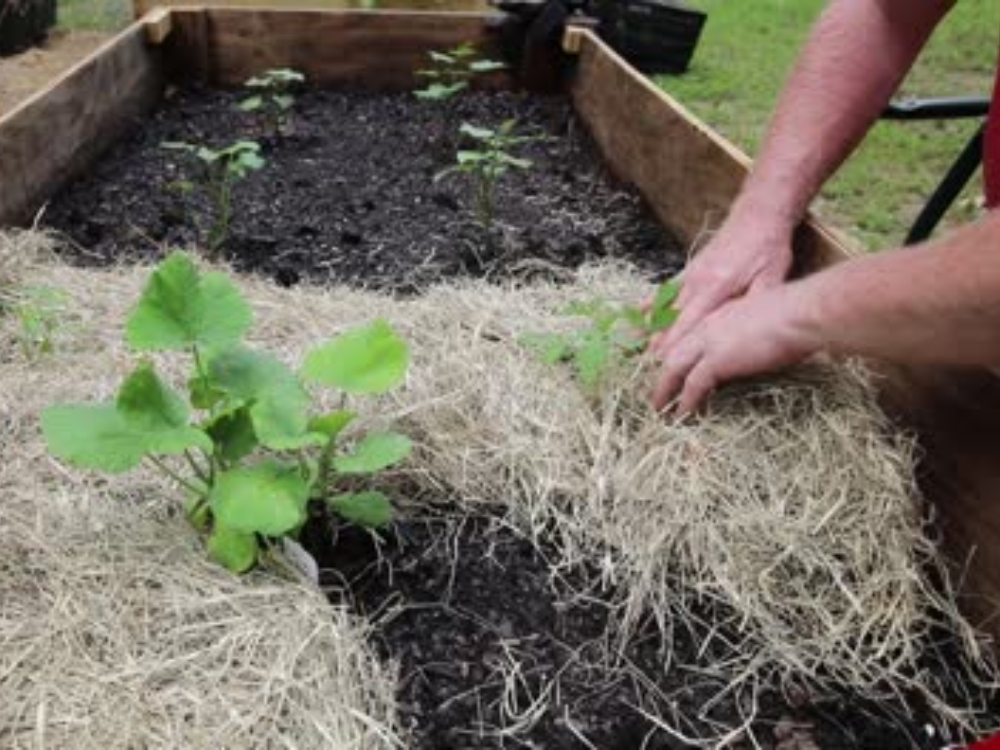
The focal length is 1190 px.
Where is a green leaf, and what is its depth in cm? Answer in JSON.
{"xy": [188, 311], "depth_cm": 92.2}
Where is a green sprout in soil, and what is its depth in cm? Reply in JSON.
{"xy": [240, 419], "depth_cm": 91.8}
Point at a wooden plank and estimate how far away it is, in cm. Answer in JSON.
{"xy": [671, 151], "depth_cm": 151.5}
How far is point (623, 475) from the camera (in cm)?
101.6
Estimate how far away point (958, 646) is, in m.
0.94
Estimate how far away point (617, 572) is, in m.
0.97
